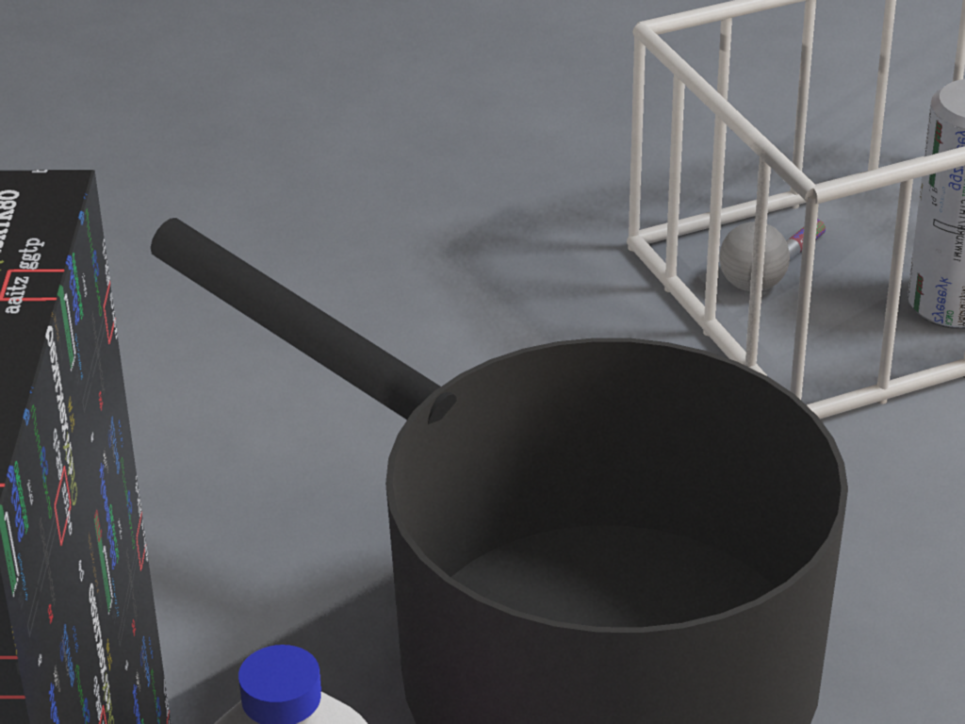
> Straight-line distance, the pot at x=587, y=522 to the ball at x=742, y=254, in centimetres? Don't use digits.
Twenty-two centimetres
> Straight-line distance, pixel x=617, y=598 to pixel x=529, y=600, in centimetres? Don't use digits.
Four centimetres
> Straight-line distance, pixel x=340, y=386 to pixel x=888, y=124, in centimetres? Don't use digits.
Forty-three centimetres
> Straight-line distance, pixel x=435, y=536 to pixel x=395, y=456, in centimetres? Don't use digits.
Nine centimetres
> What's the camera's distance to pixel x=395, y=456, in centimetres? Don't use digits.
Ninety-nine centimetres
